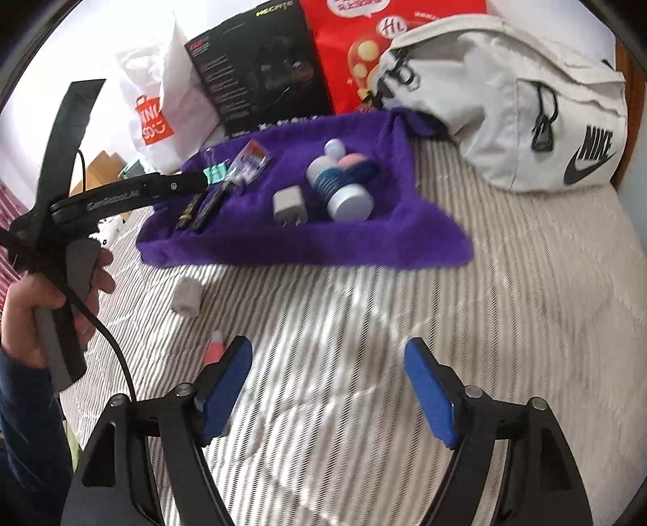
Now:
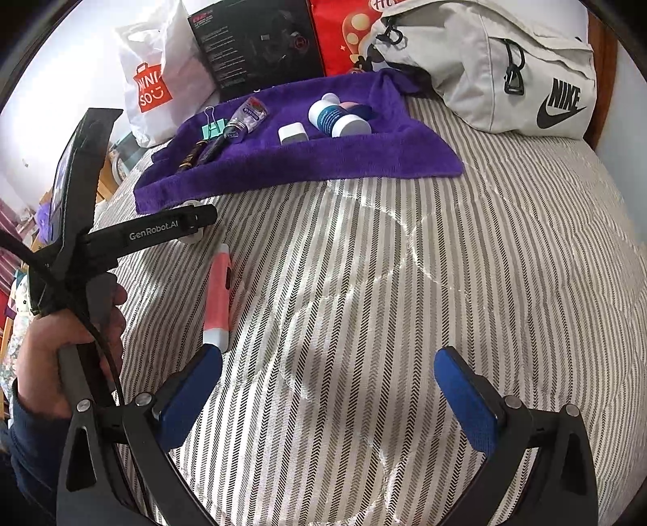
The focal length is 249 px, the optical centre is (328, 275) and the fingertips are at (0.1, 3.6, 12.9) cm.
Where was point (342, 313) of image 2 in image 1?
[320, 425]
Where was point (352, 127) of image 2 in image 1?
[349, 205]
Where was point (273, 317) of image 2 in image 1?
[261, 415]
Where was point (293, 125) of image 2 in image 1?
[289, 191]
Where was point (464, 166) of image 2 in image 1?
[473, 248]
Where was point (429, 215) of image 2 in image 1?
[423, 322]
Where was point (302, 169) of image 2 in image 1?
[296, 251]
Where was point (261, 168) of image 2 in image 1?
[254, 247]
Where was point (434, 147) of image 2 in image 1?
[440, 231]
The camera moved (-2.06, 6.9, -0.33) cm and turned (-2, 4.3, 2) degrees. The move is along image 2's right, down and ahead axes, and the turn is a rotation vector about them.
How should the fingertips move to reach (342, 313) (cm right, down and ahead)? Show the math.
Match in image 1: (320, 425)
Lens distortion: too large to triangulate
Estimated depth ≈ 14.8 cm
Right of the camera = (x − centre x) × depth / focal length = (342 − 328) × 14.8 / 249 = 0.8 cm
Down from the camera = (y − centre y) × depth / focal length = (313 − 275) × 14.8 / 249 = 2.3 cm
Offset = (right, down, depth) − fingertips = (0.8, 2.3, 14.8) − (0.1, 3.6, 12.9) = (0.7, -1.3, 1.9) cm
Would the fingertips close on that exact spot? no
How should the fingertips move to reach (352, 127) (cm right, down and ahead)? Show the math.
Match in image 1: (349, 205)
Lens distortion: too large to triangulate
Estimated depth ≈ 19.4 cm
Right of the camera ≈ 2.1 cm
Down from the camera ≈ -13.2 cm
Offset = (right, down, depth) − fingertips = (2.1, -13.2, 19.4) − (0.1, 3.6, 12.9) = (2.0, -16.8, 6.5) cm
Would the fingertips close on that exact spot? no
